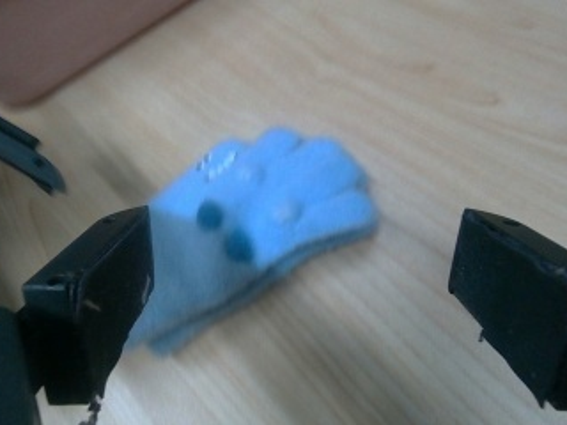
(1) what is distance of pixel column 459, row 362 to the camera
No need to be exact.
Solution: roughly 0.15 metres
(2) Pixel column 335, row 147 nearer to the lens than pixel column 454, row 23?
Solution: yes
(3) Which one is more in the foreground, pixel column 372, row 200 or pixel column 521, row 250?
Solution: pixel column 521, row 250
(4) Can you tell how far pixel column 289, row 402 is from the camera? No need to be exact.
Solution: roughly 0.15 metres
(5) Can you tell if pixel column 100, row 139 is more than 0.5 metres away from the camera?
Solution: no
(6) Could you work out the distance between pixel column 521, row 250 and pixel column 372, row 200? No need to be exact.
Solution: roughly 0.12 metres
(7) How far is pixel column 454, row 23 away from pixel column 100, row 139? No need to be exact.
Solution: roughly 0.24 metres
